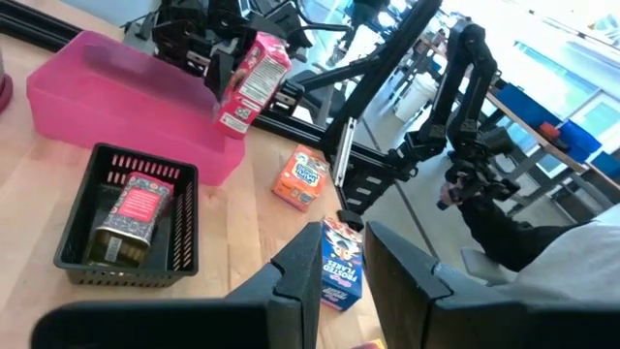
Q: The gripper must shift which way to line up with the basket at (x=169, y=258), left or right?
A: Left
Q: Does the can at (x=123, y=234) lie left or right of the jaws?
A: Left
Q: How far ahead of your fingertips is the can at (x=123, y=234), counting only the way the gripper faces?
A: 142mm
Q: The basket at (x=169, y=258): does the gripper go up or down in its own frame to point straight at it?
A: Down
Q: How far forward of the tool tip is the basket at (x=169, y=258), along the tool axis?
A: 197mm
